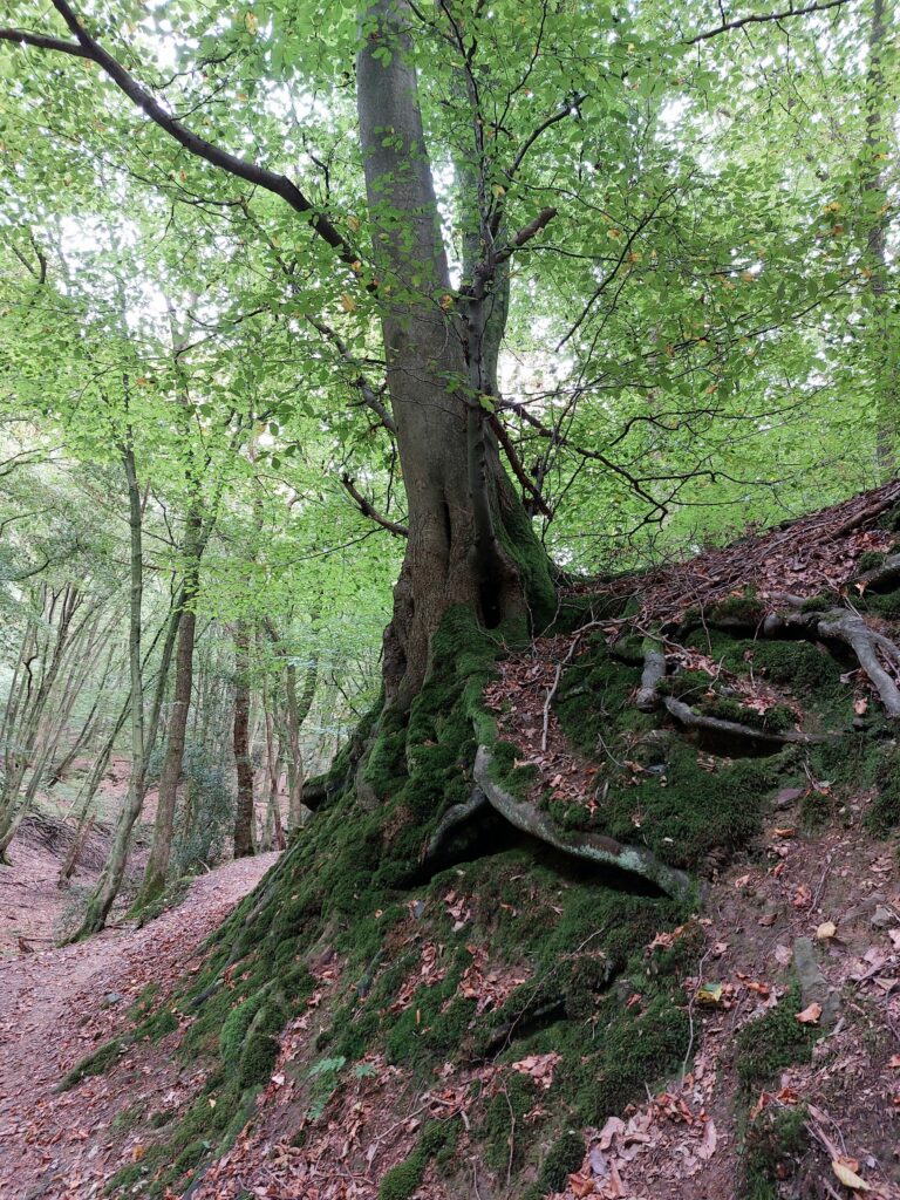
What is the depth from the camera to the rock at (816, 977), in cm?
230.6
